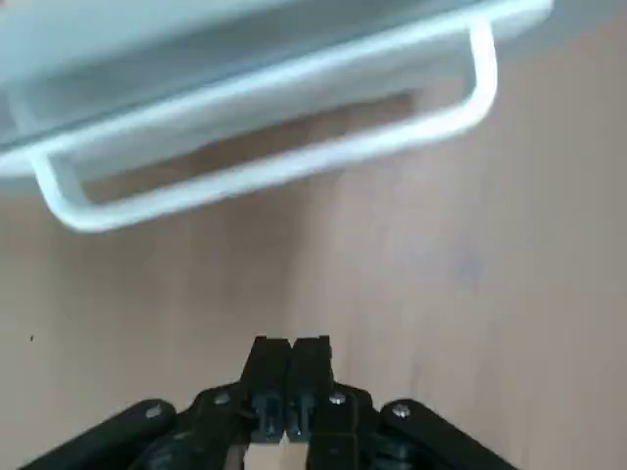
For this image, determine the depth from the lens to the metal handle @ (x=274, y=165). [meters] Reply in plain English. The metal handle @ (x=274, y=165) lies at roughly 0.131 m from the camera.
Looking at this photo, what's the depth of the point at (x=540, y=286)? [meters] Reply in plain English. By my estimate, the point at (x=540, y=286) is 0.388 m from the camera.
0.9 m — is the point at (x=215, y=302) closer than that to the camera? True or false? true
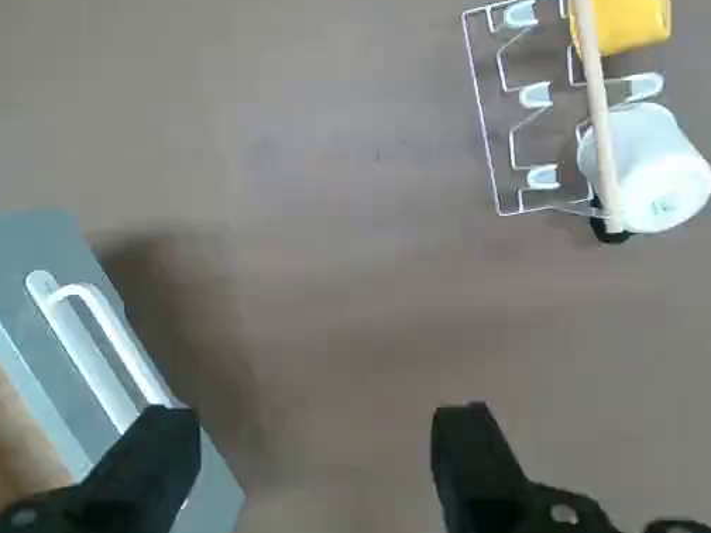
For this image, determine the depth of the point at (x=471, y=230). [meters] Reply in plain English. The point at (x=471, y=230) lies at roughly 0.626 m from the camera.
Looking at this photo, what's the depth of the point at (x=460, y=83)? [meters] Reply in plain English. By my estimate, the point at (x=460, y=83) is 0.598 m from the camera.
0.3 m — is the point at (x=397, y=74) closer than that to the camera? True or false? false
